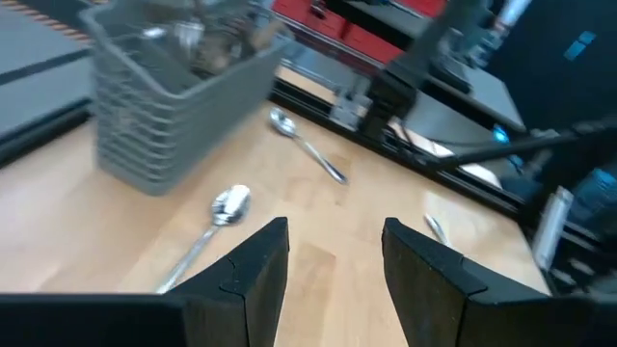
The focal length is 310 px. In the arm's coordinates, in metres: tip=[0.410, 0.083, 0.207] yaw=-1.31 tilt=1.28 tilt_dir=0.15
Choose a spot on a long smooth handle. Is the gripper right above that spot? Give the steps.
Long smooth handle: at (185, 263)
Spot straight below the gripper: below the picture
Error right in the picture ≈ -0.062 m
Error up in the picture ≈ 0.113 m
Picture right, in the arm's axes = (cos(yaw), sin(yaw)) = (cos(-1.31), sin(-1.31)) = (0.258, -0.966)
Picture up, in the arm's axes = (-sin(yaw), cos(yaw)) = (0.966, 0.258)
Move = error right × picture right + error up × picture up = -0.062 × (0.258, -0.966) + 0.113 × (0.966, 0.258) = (0.093, 0.089) m
Goal = tip + move = (0.410, 0.083) + (0.093, 0.089) = (0.503, 0.172) m
Length of the move = √(0.093² + 0.089²) = 0.129 m
Lined up (within 0.02 m)? 0.129 ≥ 0.02, so no
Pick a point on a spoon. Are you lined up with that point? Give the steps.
Spoon: at (283, 124)
Spot straight below the gripper: below the picture
Error right in the picture ≈ 0.010 m
Error up in the picture ≈ 0.404 m
Picture right, in the arm's axes = (cos(yaw), sin(yaw)) = (cos(-1.31), sin(-1.31)) = (0.258, -0.966)
Picture up, in the arm's axes = (-sin(yaw), cos(yaw)) = (0.966, 0.258)
Move = error right × picture right + error up × picture up = 0.010 × (0.258, -0.966) + 0.404 × (0.966, 0.258) = (0.393, 0.095) m
Goal = tip + move = (0.410, 0.083) + (0.393, 0.095) = (0.803, 0.178) m
Length of the move = √(0.393² + 0.095²) = 0.404 m
Lined up (within 0.02 m)? 0.404 ≥ 0.02, so no
